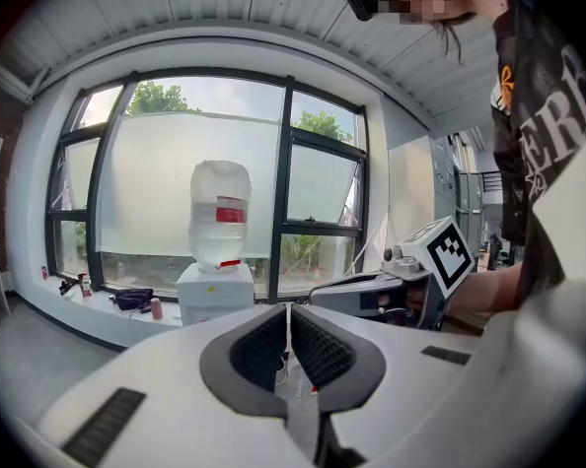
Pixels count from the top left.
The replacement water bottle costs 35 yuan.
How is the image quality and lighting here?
Daylight from the windows lights the scene, with strong fisheye distortion, dark corners and some softness.
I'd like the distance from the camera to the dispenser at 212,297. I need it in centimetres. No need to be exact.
51 cm
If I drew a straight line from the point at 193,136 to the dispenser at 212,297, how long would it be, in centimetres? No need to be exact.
128 cm
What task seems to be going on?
Someone seems to be using a gripper device over a white surface, but the exact task isn't clear.
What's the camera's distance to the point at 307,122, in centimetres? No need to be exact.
127 cm
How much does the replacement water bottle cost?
35 yuan
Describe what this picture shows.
A wide-angle view past a pair of dark gripper fingers shows a room with large windows, a water dispenser topped with a big bottle, and a person at the right holding a device with a black-and-white marker on it.
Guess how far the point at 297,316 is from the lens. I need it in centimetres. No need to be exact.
10 cm
